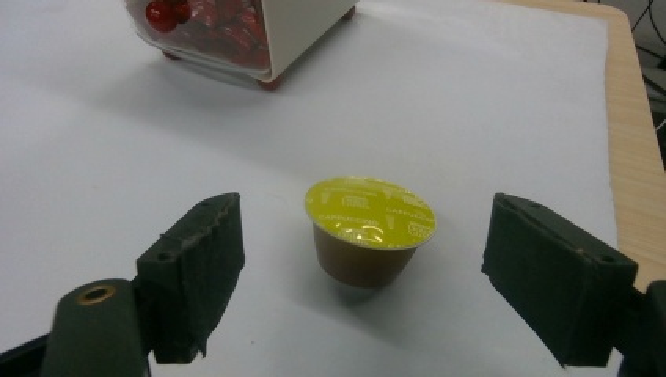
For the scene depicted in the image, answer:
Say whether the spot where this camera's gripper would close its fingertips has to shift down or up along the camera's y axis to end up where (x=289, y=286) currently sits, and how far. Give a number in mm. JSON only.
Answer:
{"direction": "down", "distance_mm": 38}

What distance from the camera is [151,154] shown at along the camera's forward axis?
0.208m

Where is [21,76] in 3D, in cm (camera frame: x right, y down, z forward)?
(-24.0, -8.6, 26.2)

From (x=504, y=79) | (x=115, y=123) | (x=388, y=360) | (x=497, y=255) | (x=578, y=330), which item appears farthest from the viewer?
(x=504, y=79)

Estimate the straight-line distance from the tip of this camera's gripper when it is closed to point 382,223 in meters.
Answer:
0.019

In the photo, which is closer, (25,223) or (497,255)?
(497,255)

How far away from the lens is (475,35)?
0.298 meters

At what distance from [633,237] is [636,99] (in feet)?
0.487

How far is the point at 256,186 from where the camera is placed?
0.628ft

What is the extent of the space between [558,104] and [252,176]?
214 mm

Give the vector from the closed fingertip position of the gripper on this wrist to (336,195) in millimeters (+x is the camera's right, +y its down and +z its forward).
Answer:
(-7, -4, 28)

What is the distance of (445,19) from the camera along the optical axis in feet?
1.037

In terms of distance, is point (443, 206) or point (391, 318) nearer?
point (391, 318)

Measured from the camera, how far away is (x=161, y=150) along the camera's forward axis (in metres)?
0.210

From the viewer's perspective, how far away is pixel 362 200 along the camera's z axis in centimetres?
13.9

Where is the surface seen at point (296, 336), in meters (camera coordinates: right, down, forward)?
(-0.015, 0.062, 0.142)

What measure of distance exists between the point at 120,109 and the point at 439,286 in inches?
9.20

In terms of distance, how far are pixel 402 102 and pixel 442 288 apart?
13.4cm

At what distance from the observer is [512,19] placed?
318 mm

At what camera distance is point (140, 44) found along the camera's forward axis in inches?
11.45

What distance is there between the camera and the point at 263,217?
178 millimetres

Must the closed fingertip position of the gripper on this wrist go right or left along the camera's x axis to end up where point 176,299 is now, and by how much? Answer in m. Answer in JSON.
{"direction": "left", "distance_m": 0.039}

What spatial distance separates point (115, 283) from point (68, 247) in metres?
0.138

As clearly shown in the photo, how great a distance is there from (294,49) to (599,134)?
0.678ft

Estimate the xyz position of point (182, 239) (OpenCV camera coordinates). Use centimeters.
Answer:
(-3.1, 1.1, 7.0)

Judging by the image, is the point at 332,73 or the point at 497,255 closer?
the point at 497,255

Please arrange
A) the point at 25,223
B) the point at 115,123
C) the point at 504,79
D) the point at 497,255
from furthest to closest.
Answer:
the point at 504,79
the point at 115,123
the point at 25,223
the point at 497,255
